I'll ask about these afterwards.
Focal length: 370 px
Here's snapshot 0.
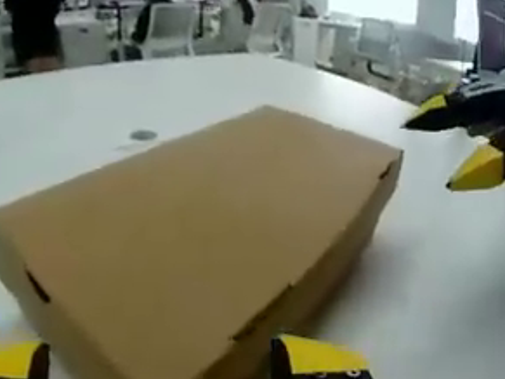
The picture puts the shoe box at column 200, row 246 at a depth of 0.18 m.
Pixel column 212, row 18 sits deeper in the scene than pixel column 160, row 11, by 1.35 m.
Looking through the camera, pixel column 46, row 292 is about 0.13 m away.
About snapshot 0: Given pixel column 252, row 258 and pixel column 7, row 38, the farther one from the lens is pixel column 7, row 38.
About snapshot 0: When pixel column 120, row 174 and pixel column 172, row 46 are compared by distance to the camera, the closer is pixel column 120, row 174.
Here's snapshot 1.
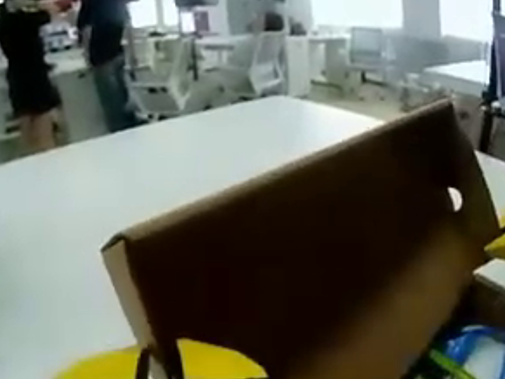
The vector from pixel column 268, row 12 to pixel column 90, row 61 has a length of 1.59 m.
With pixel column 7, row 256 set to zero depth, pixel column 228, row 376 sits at -0.36 m.
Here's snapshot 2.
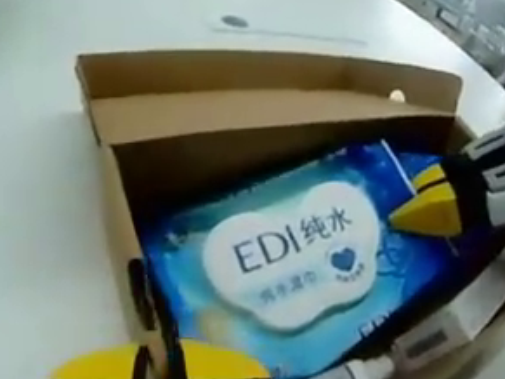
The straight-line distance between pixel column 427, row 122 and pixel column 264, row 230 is 0.17 m.
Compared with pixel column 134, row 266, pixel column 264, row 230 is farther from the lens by 0.08 m.
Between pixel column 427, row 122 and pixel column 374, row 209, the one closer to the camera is pixel column 374, row 209.
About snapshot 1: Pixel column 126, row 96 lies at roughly 2.77 m from the camera.
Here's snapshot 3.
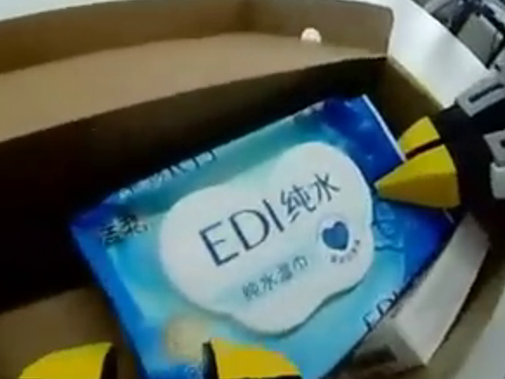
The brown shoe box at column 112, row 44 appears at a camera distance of 0.25 m.
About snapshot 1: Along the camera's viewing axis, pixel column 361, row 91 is 4.71 m out.
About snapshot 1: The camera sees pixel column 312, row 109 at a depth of 1.15 m.
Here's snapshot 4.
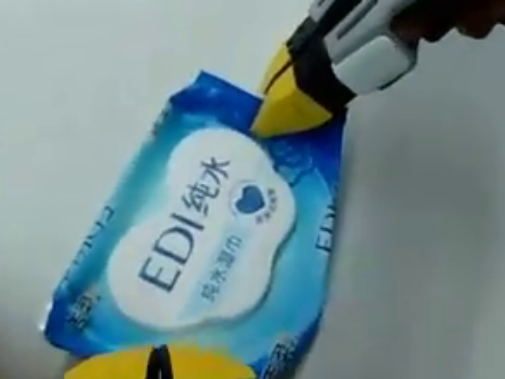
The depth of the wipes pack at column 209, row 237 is 0.17 m.
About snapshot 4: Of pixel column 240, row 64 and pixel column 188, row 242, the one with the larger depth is pixel column 240, row 64.
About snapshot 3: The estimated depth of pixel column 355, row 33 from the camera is 0.26 m.
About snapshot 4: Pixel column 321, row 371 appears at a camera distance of 0.18 m.
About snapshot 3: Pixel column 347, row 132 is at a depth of 0.20 m.
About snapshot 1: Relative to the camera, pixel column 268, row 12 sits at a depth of 3.00 m.
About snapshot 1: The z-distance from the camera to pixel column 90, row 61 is 2.58 m.
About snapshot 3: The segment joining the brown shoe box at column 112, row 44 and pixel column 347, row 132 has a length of 0.19 m.
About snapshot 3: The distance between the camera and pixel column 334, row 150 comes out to 0.19 m.
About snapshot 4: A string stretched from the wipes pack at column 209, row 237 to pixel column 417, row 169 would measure 0.16 m.
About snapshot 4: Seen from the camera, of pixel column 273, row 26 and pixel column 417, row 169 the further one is pixel column 273, row 26.
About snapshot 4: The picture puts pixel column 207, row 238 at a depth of 0.17 m.
